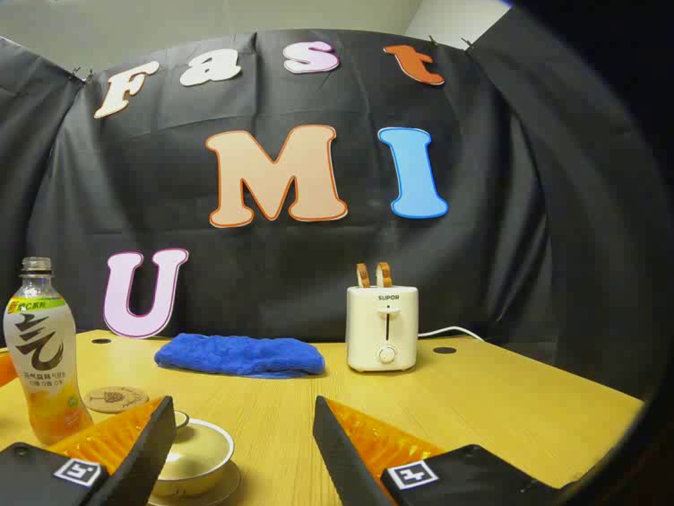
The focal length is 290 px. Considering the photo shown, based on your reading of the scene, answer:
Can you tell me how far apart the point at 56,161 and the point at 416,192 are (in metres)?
1.338

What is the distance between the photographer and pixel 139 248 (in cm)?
71.7

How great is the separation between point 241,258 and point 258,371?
0.383 m

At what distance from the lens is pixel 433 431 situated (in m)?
0.247

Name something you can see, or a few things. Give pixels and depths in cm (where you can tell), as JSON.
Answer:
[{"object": "toaster", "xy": [382, 327], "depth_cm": 46.1}, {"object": "bench", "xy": [484, 414]}, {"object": "blue cloth", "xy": [239, 354], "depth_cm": 48.2}]

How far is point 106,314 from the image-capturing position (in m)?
0.647

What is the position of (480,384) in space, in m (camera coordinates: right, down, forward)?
(0.247, 0.216, 0.371)

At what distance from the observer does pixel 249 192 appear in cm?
74.9

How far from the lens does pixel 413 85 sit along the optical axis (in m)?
0.828

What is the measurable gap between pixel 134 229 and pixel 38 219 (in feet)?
1.684

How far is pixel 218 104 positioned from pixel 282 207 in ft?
1.651

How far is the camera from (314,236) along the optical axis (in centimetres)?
73.7

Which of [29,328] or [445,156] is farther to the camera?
[445,156]

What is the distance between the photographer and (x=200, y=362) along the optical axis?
17.25 inches

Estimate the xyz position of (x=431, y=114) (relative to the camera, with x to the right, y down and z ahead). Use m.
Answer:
(0.340, -0.498, 0.797)

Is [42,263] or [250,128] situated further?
[250,128]

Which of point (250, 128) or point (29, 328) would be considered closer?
point (29, 328)

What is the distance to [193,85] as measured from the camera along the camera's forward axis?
2.707 feet
